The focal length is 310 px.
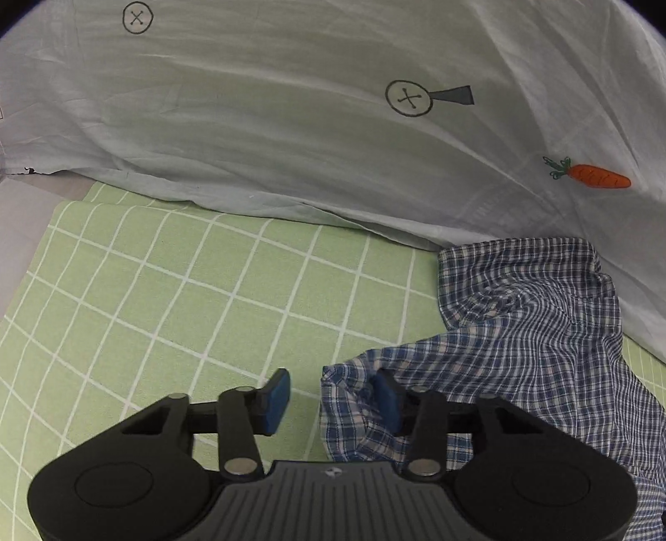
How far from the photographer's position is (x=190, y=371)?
174 millimetres

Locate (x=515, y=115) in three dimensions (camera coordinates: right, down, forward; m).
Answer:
(0.108, -0.111, 0.137)

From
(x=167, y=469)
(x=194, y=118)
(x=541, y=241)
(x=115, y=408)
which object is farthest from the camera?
(x=541, y=241)

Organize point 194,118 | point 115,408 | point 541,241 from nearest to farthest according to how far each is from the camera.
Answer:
point 115,408, point 194,118, point 541,241

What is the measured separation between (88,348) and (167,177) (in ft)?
0.518

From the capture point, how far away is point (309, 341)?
7.70 inches

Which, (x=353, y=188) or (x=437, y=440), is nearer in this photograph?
(x=437, y=440)

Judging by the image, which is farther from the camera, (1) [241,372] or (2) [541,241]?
(2) [541,241]

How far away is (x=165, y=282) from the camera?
0.197 m

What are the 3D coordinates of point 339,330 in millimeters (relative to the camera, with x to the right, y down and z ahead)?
(4, 18, 202)

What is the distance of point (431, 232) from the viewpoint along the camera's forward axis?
23.1cm

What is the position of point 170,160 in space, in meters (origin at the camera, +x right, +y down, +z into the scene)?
(-0.139, -0.121, 0.220)

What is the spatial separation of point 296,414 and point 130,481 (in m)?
0.131

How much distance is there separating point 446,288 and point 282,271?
0.400 feet

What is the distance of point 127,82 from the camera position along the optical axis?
153mm

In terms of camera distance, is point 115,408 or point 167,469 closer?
point 167,469

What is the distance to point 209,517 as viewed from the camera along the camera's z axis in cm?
4.4

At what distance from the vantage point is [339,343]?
198mm

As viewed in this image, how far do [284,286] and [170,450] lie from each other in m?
0.156

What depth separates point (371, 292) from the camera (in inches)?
8.61

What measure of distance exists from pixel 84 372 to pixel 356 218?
0.230 meters

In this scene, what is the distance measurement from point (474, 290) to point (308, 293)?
0.411 ft

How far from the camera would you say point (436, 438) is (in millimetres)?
71
